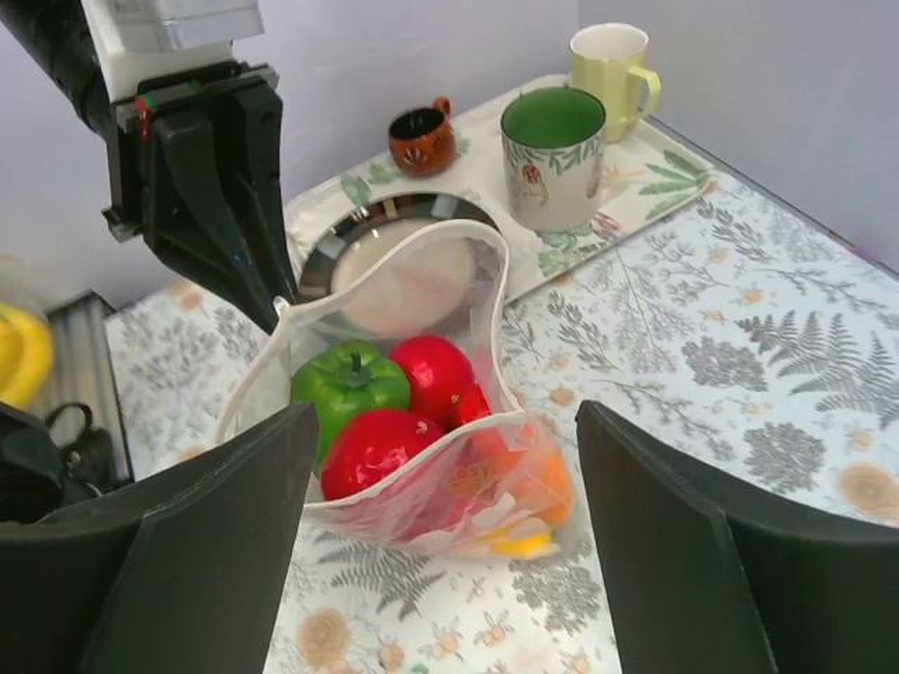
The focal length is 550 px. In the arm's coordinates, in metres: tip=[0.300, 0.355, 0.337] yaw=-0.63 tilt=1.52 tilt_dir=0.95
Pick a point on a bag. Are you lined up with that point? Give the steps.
Bag: at (423, 281)
Where the gripper would land if lowered vertically: (525, 627)
Gap right in the picture ~ -0.039 m
Gap up in the picture ~ 0.165 m
Picture right, in the arm's axes = (cos(yaw), sin(yaw)) = (cos(-0.63), sin(-0.63)) = (0.808, -0.589)
Picture up, in the arm's axes = (-sin(yaw), cos(yaw)) = (0.589, 0.808)
Move = gap right * picture right + gap up * picture up = -0.039 * (0.808, -0.589) + 0.165 * (0.589, 0.808) = (0.066, 0.156) m
Target = tip + move = (0.300, 0.355) + (0.066, 0.156) = (0.366, 0.511) m
Distance to move = sqrt(0.066**2 + 0.156**2) = 0.169 m
Lined up (within 0.02 m)? 0.169 >= 0.02, so no
